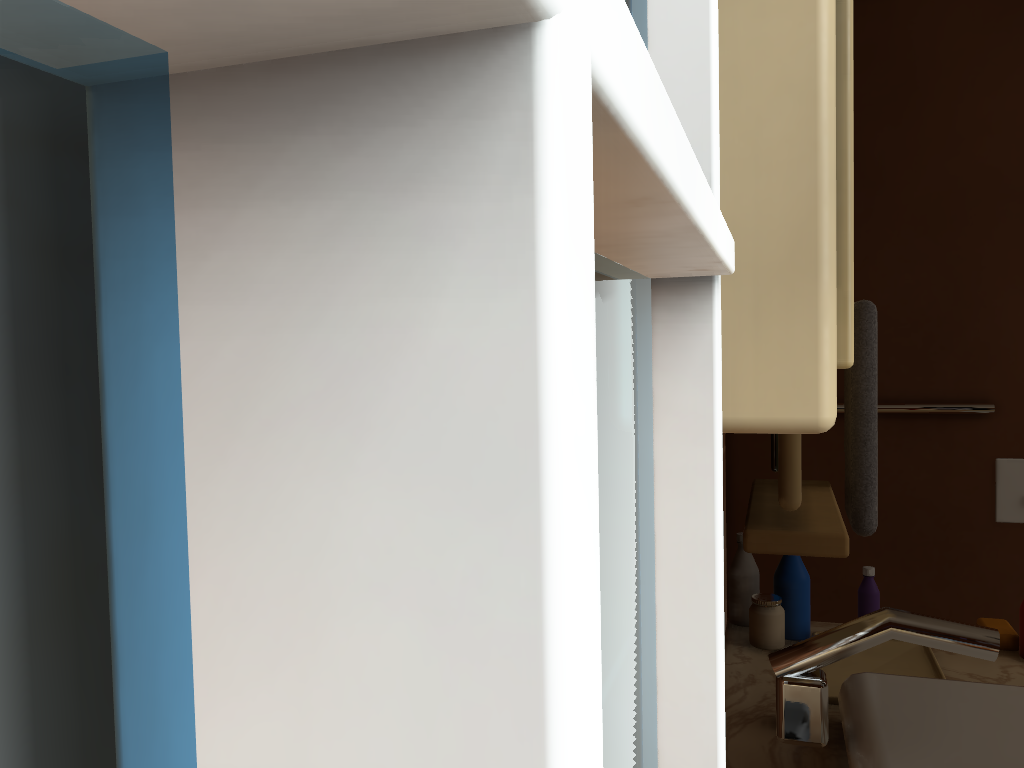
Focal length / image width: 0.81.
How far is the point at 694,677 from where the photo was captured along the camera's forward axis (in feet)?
1.87

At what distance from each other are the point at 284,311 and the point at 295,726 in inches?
2.48

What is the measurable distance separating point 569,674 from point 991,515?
2610 mm

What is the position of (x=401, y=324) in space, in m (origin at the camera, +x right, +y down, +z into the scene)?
(-0.016, -0.008, 0.118)

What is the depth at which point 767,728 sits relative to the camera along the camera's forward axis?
4.439ft

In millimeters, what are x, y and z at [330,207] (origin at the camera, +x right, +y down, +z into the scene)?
(-26, -26, 121)

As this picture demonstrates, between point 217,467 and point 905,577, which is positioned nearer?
point 217,467

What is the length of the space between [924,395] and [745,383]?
197.9 cm

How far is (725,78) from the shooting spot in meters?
0.65

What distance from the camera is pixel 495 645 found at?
0.382 feet

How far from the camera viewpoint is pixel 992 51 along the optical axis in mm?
2276

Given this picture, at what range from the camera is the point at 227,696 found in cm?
13.1

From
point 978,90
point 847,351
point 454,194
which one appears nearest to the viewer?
point 454,194

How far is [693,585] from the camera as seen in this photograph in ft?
1.86

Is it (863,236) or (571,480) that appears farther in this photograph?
(863,236)

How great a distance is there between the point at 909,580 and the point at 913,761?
4.896 ft

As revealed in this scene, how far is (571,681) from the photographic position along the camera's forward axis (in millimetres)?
116

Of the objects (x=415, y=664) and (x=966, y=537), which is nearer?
(x=415, y=664)

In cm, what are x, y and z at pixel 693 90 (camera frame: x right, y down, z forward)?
(12.0, -19.4, 55.1)

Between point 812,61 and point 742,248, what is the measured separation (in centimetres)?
14.7

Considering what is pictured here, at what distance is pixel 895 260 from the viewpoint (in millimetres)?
2376

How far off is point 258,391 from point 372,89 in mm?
47

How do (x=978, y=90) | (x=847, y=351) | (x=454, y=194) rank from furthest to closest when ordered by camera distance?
(x=978, y=90)
(x=847, y=351)
(x=454, y=194)
